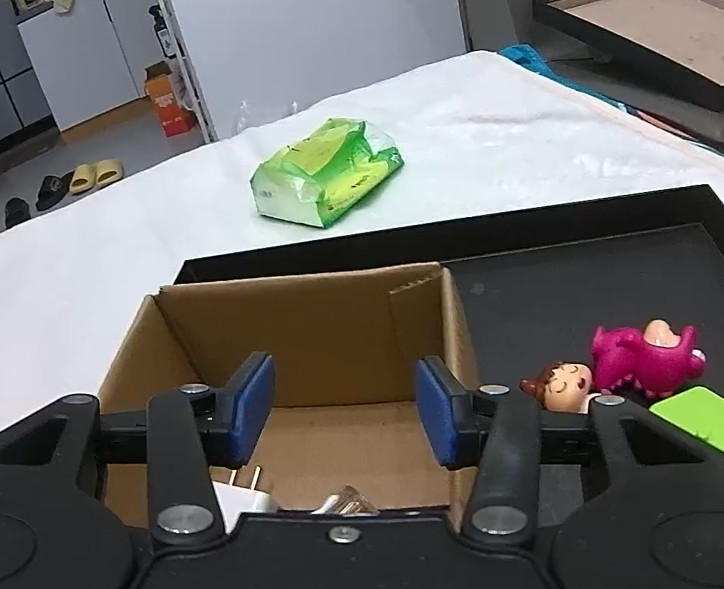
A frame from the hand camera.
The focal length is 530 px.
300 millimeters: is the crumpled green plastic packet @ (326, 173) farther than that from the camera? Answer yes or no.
yes
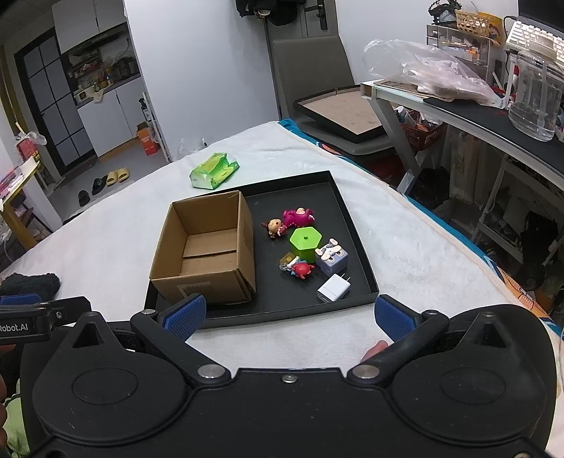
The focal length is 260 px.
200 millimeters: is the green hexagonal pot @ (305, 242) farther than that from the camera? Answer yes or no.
yes
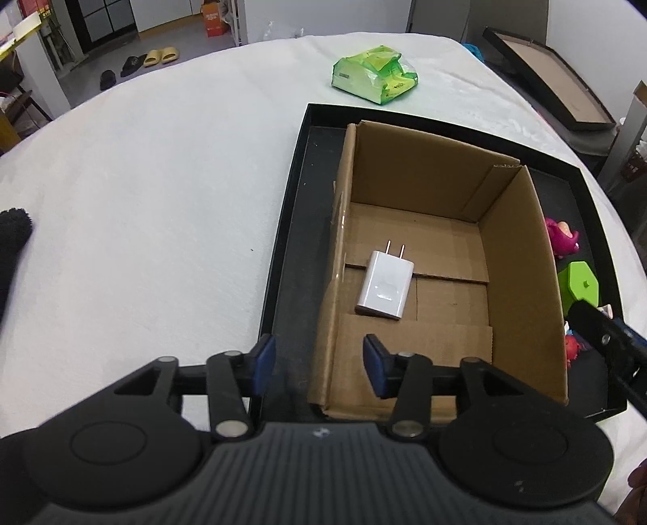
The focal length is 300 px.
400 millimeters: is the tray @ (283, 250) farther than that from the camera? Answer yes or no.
no
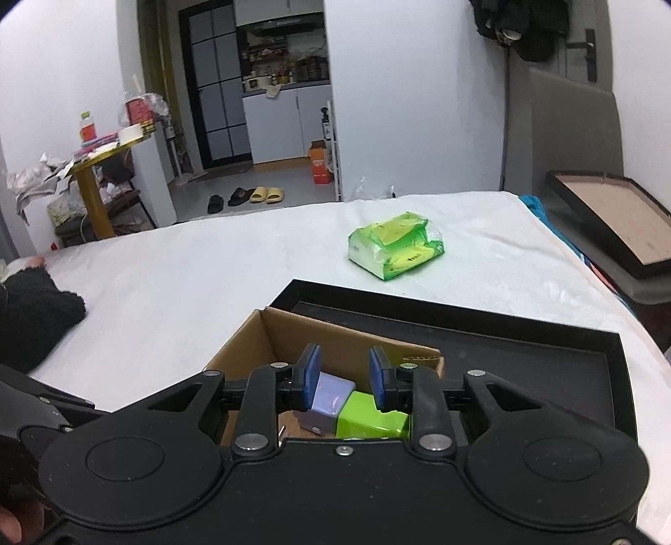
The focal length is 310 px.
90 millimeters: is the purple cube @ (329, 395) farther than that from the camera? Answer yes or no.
yes
